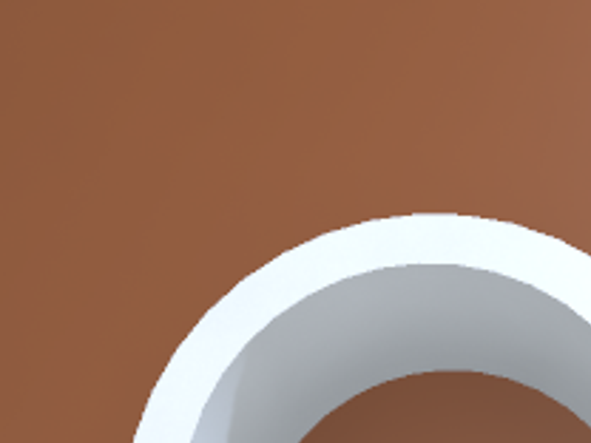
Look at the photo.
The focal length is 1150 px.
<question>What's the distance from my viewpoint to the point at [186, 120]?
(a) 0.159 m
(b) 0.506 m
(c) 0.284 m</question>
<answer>(c) 0.284 m</answer>
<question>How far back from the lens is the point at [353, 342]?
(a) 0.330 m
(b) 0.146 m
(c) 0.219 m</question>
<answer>(c) 0.219 m</answer>
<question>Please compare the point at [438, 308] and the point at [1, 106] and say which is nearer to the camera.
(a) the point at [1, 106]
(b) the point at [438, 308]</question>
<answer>(b) the point at [438, 308]</answer>
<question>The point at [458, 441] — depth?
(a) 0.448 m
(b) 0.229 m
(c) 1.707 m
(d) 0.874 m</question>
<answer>(b) 0.229 m</answer>
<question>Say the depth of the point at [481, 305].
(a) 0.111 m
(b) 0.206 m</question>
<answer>(b) 0.206 m</answer>
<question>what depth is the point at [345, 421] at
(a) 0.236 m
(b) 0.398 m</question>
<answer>(a) 0.236 m</answer>
